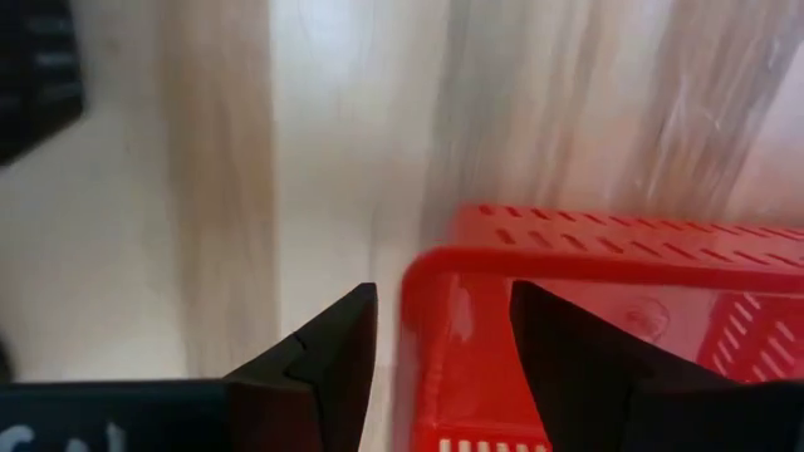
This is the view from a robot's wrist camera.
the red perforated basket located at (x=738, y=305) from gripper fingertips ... 107mm
